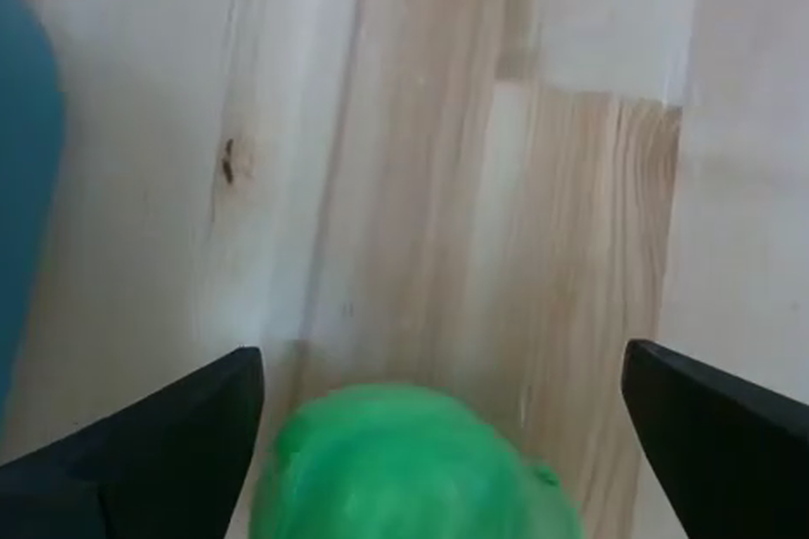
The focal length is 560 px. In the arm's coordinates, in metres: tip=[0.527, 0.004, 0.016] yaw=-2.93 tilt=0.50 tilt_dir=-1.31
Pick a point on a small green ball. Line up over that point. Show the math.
Small green ball: at (409, 484)
Spot straight below the gripper: (435, 367)
Gap right in the image ≈ -0.005 m
Gap up in the image ≈ -0.020 m
Image right, in the arm's axes = (cos(yaw), sin(yaw)) = (cos(-2.93), sin(-2.93)) = (-0.978, -0.210)
Image up, in the arm's axes = (-sin(yaw), cos(yaw)) = (0.210, -0.978)
Move = gap right × image right + gap up × image up = -0.005 × (-0.978, -0.210) + (-0.020) × (0.210, -0.978) = (0.001, 0.021) m
Target = tip + move = (0.527, 0.004) + (0.001, 0.021) = (0.528, 0.025) m
Distance to move = √(0.001² + 0.021²) = 0.021 m
Lined up already (within 0.02 m)? 0.021 ≥ 0.02, so no
